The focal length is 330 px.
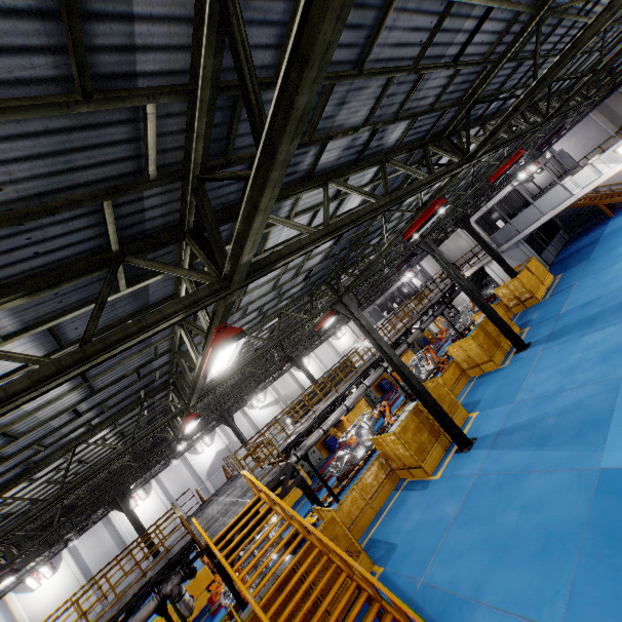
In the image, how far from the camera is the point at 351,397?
1962 centimetres

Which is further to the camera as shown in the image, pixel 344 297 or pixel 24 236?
pixel 344 297

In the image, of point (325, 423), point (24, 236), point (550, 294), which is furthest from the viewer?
point (550, 294)

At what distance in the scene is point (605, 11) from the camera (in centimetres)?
582

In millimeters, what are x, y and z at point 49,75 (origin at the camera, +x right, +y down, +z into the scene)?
(-1738, -1571, 2153)

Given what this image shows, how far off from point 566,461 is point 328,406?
1182 cm

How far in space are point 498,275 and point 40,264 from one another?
35.2m

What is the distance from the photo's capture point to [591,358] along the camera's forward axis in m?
12.7

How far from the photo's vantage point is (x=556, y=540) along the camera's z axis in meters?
7.65

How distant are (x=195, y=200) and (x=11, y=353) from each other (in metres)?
2.32

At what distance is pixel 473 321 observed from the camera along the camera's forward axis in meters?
29.5

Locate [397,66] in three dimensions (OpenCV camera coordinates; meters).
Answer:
(1.29, -3.63, 4.78)

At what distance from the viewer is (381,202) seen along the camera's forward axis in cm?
630

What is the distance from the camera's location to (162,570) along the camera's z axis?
13568 millimetres

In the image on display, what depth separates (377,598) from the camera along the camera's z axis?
319 inches

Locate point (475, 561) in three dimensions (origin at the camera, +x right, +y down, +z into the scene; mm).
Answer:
(4300, 6532, 8712)

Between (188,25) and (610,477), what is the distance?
11.6 metres

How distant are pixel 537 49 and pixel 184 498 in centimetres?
4144

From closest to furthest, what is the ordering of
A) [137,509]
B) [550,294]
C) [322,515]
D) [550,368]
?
[322,515] < [550,368] < [550,294] < [137,509]

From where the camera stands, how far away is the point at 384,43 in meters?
4.16

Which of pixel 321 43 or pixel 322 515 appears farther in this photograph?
pixel 322 515

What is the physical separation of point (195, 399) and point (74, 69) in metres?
9.00

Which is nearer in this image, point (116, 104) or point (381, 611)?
point (116, 104)
